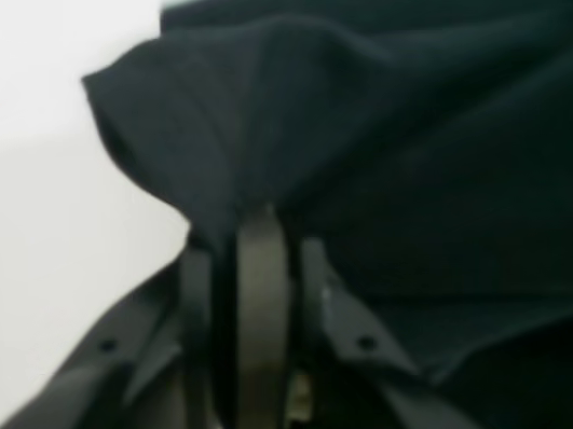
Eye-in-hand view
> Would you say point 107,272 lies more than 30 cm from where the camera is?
No
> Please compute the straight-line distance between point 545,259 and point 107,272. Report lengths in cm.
Roughly 12.3 cm in a straight line.
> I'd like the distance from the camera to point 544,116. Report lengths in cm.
14.0 cm from the camera.
